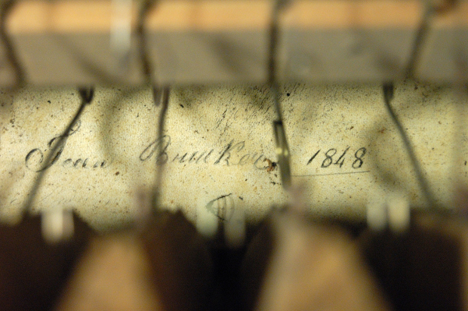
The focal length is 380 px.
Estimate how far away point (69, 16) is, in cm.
7.3
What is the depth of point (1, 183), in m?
0.116
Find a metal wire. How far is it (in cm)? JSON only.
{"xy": [408, 147], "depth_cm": 11.5}
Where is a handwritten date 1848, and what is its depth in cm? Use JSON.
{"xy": [338, 157], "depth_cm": 11.5}
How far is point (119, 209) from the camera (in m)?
0.116
